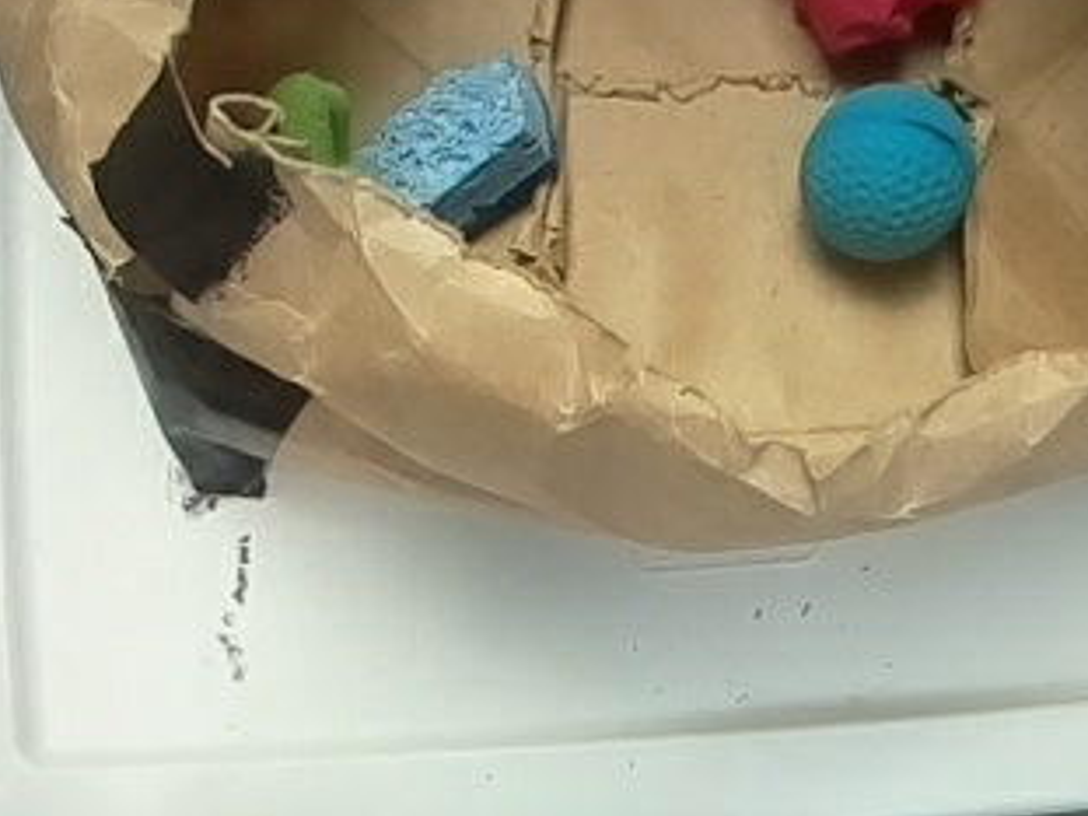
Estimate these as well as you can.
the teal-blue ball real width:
0.038 meters
